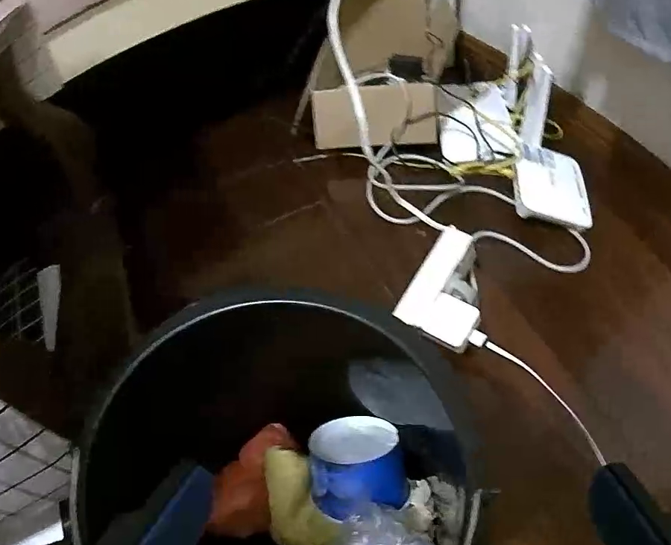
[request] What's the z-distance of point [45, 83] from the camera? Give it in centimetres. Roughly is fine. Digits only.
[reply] 52
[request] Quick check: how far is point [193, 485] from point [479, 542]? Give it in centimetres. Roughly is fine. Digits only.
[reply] 14
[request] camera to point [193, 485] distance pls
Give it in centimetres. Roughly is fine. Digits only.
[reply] 10
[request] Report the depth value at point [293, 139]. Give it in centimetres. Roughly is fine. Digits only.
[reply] 81
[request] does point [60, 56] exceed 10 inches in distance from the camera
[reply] yes
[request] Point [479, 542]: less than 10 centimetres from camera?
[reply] no
